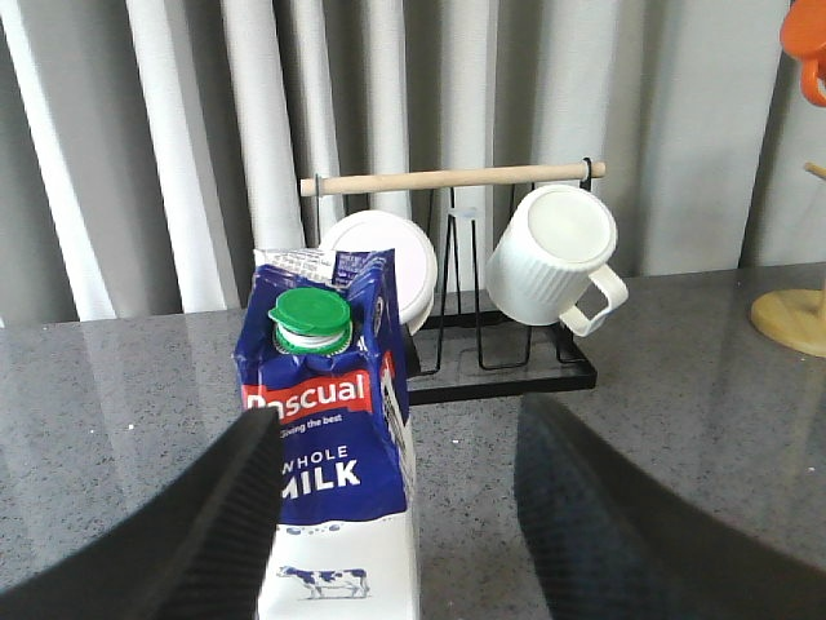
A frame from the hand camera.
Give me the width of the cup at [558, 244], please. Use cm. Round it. Maybe 10cm.
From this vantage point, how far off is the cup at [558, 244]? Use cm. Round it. Approximately 45cm.
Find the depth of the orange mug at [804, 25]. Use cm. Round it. 48cm or so.
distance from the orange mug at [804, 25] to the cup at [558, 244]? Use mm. My estimate is 258mm.
